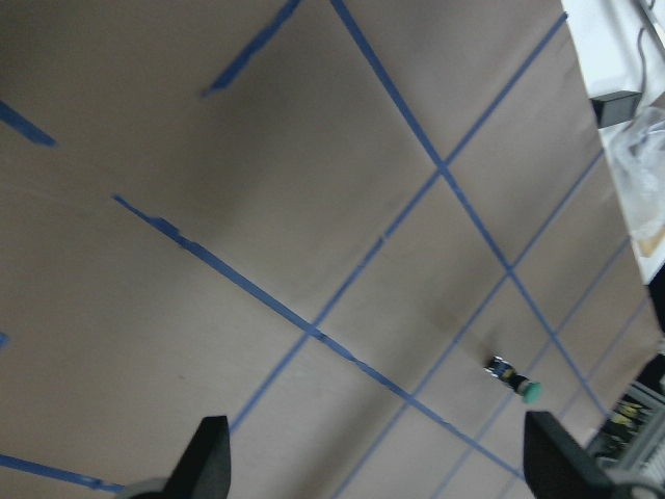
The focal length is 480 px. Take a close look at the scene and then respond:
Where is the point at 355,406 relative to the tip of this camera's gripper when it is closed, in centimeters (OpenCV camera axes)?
(1.5, 14.9, 48.0)

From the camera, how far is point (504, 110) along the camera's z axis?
0.571 metres

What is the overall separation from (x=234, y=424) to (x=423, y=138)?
1.235ft

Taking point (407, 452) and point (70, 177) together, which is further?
point (407, 452)

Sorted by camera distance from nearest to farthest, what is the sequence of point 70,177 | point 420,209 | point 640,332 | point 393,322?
point 70,177
point 420,209
point 393,322
point 640,332

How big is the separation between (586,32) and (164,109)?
62.3cm

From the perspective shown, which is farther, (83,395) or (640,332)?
(640,332)

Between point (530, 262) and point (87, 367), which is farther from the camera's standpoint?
point (530, 262)

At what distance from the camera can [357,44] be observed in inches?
17.12

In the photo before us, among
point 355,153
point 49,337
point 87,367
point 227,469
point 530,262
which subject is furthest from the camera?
point 530,262

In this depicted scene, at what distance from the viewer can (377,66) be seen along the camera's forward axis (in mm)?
455

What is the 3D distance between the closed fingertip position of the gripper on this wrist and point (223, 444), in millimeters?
49

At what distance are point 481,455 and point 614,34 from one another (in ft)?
2.434

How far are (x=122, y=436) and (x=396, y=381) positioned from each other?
35.3cm

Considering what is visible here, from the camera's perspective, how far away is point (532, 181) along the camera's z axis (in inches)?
25.82

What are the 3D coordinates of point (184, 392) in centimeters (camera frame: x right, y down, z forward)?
(-15.1, 14.1, 48.1)

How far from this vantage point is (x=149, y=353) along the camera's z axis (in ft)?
1.452

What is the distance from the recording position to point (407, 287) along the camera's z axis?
23.69 inches

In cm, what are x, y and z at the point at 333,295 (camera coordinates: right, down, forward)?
(-0.3, 5.0, 53.9)

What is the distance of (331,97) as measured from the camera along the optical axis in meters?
0.442

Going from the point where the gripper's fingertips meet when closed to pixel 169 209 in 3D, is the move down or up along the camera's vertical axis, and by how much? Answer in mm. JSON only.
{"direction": "up", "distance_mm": 92}

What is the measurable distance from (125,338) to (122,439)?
112mm

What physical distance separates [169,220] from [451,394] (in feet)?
1.757

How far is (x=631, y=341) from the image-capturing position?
1089 mm

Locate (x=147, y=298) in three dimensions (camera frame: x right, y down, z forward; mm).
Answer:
(-164, 41, 421)

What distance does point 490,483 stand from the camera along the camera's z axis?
3.145 ft

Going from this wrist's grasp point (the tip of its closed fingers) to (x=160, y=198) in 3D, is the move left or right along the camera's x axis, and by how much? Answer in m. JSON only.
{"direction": "left", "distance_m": 0.155}
